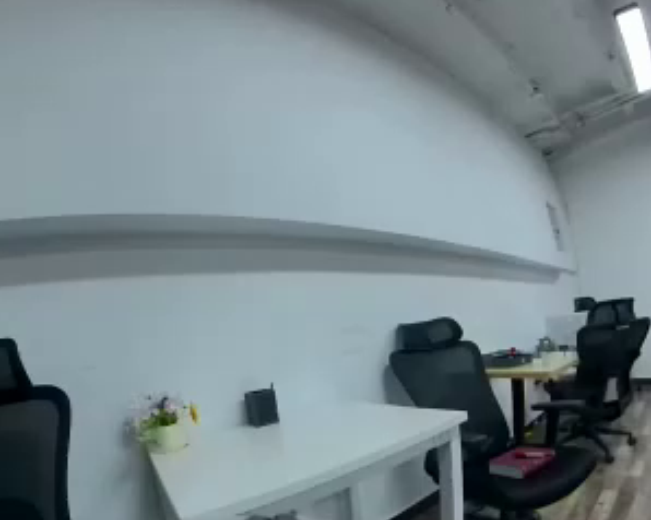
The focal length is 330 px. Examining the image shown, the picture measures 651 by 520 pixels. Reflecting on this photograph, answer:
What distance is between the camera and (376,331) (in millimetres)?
1576

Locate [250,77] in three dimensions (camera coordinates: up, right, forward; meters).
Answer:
(0.792, -0.295, 1.379)

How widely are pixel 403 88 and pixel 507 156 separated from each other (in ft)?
4.967

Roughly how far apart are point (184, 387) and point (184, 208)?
59.3 cm

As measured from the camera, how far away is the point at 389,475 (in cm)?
137.9

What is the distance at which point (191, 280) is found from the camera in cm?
110.9

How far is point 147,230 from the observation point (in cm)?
104.2

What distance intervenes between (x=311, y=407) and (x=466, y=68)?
3.128m

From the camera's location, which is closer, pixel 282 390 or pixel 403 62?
pixel 282 390

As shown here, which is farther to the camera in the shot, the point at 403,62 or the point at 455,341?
the point at 403,62

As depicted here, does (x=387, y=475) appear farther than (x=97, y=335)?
Yes

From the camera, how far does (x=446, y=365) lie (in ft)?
4.987

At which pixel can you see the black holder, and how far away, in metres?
[258, 407], 1.001 metres

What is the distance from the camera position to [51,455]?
21.67 inches

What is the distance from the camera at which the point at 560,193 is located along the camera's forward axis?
4042 millimetres

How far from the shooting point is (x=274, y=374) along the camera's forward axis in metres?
1.185

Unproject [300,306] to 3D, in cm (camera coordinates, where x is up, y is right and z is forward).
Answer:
(-19.0, -10.2, 135.1)

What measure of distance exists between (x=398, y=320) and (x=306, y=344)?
0.593 meters

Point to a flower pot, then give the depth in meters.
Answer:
(158,424), 0.778 meters
